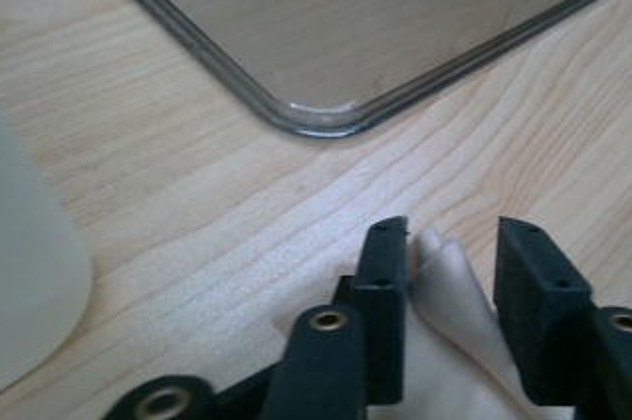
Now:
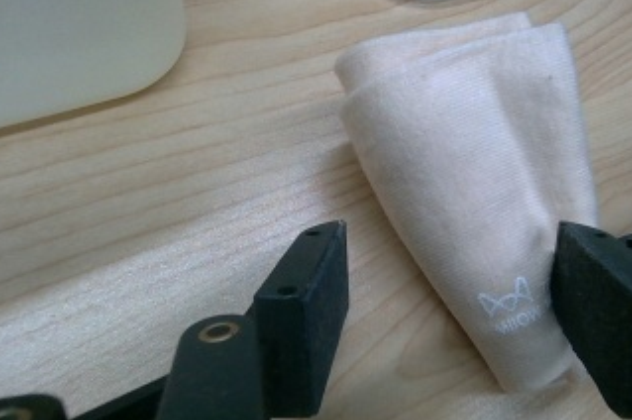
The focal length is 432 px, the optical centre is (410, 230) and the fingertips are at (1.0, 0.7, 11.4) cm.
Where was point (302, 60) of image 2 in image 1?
[231, 250]
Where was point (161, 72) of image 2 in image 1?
[75, 318]
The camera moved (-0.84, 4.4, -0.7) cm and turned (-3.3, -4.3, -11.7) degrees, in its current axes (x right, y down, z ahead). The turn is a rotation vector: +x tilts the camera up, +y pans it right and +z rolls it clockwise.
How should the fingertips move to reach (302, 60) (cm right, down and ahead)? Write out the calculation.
Match in image 1: (231, 250)
Lens distortion: small
With the camera's turn undone = (231, 250) rotated by (3.3, 4.3, 11.7) degrees = (270, 193)
Parallax in y = 193 - 60 = 133 px
Pixels from centre = 193 - 230 = -37 px
Depth = (focal length * move down - pixels from centre * move ahead) / parallax = (432 * 4.4 - (-37) * (-0.7)) / 133 = (1900.8 - 25.9) / 133 = 1874.9 / 133 = 14.1 cm
Right of the camera = (x - centre x) * depth / focal length = (302 - 410) * 14.1 / 432 = -3.5 cm
Down from the camera = (y - centre y) * depth / focal length = (60 - 230) * 14.1 / 432 = -5.5 cm
From the fingertips = (right, down, depth) - fingertips = (-3.5, -5.5, 14.1) - (1.0, 0.7, 11.4) = (-4.5, -6.2, 2.7) cm
Between the fingers? no
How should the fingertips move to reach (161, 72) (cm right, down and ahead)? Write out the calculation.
Match in image 1: (75, 318)
Lens distortion: small
With the camera's turn undone = (75, 318) rotated by (3.3, 4.3, 11.7) degrees = (118, 226)
Parallax in y = 226 - 72 = 154 px
Pixels from centre = 226 - 230 = -4 px
Depth = (focal length * move down - pixels from centre * move ahead) / parallax = (432 * 4.4 - (-4) * (-0.7)) / 154 = (1900.8 - 2.8) / 154 = 1898 / 154 = 12.3 cm
Right of the camera = (x - centre x) * depth / focal length = (161 - 410) * 12.3 / 432 = -7.1 cm
Down from the camera = (y - centre y) * depth / focal length = (72 - 230) * 12.3 / 432 = -4.5 cm
From the fingertips = (right, down, depth) - fingertips = (-7.1, -4.5, 12.3) - (1.0, 0.7, 11.4) = (-8.1, -5.2, 0.9) cm
Between the fingers? no
